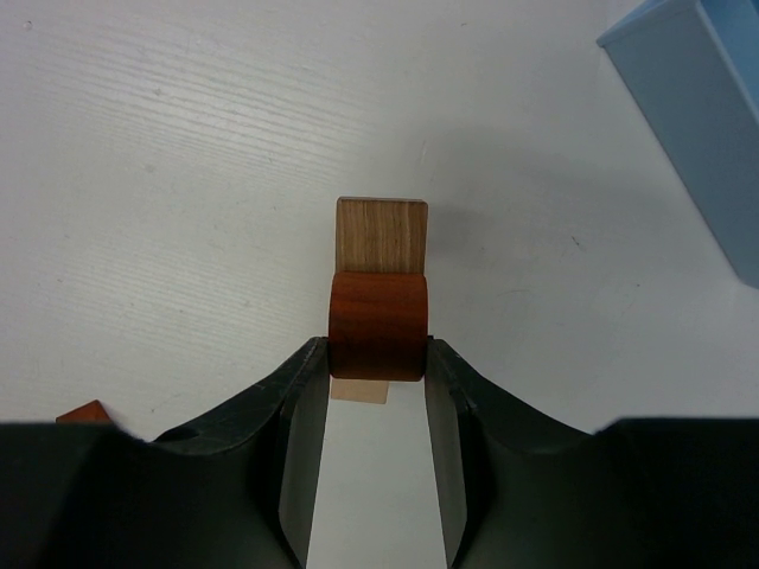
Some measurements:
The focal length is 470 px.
depth from camera for the reddish round-topped wooden block @ (377, 324)
Measure in centimeters.
Answer:
~14.3 cm
Would the tan wooden block @ (380, 235) make it through a 7 cm-wide passage? (Y/N)
Answer:
Y
I'm trying to figure out if the tan wooden block @ (380, 235) or the light blue rectangular box is closer to the camera. Which?
Answer:
The tan wooden block
